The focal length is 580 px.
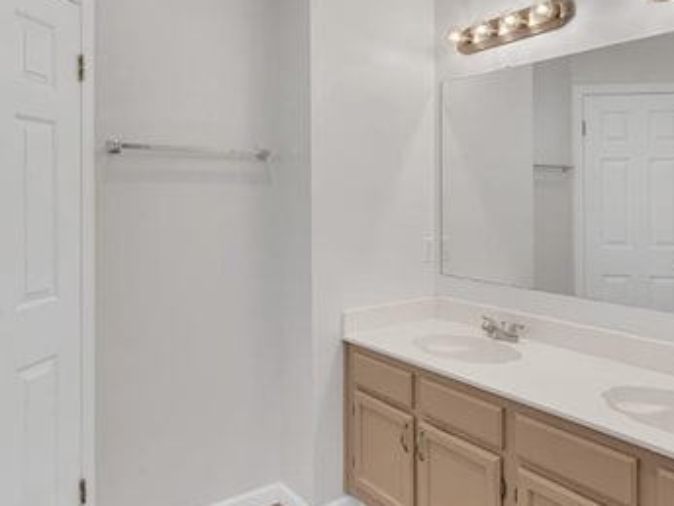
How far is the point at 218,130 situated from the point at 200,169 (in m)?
0.19

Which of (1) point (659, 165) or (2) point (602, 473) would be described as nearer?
(2) point (602, 473)

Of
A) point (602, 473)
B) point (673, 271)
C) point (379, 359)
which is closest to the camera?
point (602, 473)

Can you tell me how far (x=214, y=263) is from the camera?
2508 mm

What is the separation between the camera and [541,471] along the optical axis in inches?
67.9

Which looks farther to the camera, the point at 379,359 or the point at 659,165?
the point at 379,359

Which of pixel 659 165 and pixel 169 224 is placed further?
pixel 169 224

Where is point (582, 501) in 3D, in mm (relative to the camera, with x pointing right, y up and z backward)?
(675, -671, -1608)

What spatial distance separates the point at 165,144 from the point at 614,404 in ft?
6.08

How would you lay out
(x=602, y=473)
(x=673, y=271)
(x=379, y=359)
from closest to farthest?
(x=602, y=473) → (x=673, y=271) → (x=379, y=359)

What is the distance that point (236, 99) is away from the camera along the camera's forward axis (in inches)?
98.6

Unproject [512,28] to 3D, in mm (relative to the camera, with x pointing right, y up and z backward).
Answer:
(734, 940, -2316)

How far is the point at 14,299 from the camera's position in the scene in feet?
6.10

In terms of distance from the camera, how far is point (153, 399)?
2.42 m

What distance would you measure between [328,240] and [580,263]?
101cm

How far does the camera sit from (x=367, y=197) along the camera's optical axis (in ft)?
8.40

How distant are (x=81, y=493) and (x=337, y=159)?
61.3 inches

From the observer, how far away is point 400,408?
7.40 feet

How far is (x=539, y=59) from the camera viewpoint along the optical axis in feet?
7.50

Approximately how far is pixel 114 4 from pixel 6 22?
537 mm

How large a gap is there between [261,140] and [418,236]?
0.85 meters

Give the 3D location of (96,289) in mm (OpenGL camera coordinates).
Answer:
(-880, -124, -2232)

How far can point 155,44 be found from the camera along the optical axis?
230 cm
